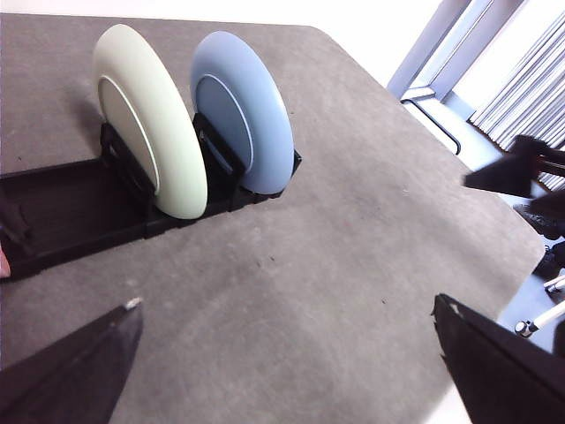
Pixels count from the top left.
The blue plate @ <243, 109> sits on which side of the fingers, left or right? left
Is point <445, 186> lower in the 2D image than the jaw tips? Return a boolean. false
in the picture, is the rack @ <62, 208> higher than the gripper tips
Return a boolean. true
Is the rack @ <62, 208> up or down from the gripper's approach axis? down
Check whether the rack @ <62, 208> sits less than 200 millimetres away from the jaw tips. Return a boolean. false
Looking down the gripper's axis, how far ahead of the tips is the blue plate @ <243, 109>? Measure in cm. 31.8 centimetres
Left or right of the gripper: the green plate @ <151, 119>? left
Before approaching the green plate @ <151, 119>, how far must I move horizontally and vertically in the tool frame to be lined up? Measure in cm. left: 11.5 centimetres, then up: 2.7 centimetres
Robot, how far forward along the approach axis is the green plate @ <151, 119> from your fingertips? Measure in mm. 233 millimetres
